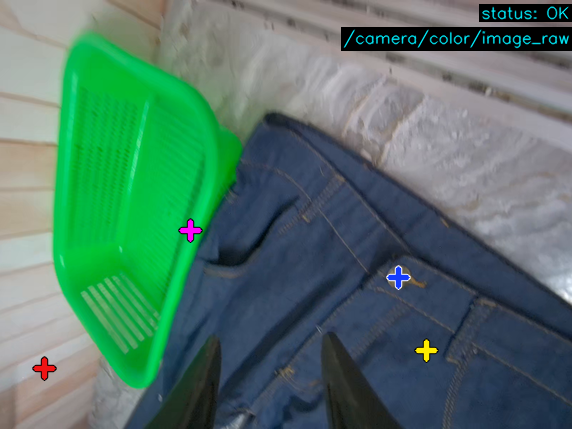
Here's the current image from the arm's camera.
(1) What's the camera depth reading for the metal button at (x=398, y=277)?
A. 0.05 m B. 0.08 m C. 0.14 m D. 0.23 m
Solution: D
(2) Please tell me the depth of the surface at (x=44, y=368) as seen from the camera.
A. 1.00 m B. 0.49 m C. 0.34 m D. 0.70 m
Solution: B
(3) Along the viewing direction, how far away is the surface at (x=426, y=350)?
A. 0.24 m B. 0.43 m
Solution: A
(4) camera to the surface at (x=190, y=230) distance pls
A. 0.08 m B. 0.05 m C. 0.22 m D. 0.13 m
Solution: C
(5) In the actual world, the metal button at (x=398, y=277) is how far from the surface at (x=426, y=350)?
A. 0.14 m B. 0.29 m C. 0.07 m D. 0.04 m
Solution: C
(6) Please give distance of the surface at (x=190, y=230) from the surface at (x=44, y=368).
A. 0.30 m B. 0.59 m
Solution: B
